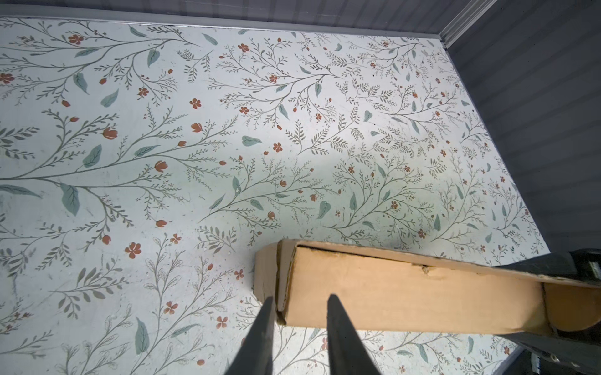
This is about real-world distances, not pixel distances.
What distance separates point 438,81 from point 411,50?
0.107 meters

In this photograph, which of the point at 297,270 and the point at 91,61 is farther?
the point at 91,61

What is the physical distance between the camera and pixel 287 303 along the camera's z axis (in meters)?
0.140

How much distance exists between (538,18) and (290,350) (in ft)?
2.848

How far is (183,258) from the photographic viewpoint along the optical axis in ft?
0.887

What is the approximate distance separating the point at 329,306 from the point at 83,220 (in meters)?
0.313

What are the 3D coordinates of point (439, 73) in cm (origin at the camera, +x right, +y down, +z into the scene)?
(38.4, -29.6, 58.3)

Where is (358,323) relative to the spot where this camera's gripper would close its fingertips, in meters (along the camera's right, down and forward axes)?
(0.042, 0.040, 0.057)

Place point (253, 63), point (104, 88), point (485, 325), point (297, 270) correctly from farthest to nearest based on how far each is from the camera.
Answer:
point (253, 63), point (104, 88), point (485, 325), point (297, 270)

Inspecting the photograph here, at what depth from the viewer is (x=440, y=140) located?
504 millimetres

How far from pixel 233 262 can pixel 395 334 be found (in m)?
0.274

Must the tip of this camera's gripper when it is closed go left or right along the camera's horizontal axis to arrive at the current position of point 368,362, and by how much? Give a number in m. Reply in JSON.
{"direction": "right", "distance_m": 0.020}

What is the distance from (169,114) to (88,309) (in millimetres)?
244

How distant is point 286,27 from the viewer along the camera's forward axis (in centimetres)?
45.0

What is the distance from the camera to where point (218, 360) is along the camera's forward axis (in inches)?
9.95

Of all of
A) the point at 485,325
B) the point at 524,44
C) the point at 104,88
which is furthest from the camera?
the point at 524,44

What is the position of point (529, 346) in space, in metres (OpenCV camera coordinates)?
(0.223, 0.145, 0.205)

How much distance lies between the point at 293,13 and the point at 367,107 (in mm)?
253

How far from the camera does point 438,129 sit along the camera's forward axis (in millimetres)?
514

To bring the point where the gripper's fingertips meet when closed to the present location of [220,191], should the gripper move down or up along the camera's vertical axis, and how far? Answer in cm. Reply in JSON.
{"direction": "up", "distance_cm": 4.6}

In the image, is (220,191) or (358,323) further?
(220,191)

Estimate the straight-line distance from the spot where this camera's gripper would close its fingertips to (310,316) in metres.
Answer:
0.057

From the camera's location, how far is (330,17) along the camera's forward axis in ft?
1.644

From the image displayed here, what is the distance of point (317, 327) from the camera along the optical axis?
14.2cm

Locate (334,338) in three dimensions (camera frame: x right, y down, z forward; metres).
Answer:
(0.012, 0.049, 0.073)

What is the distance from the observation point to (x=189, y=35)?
1.186 ft

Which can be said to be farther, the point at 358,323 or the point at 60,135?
the point at 60,135
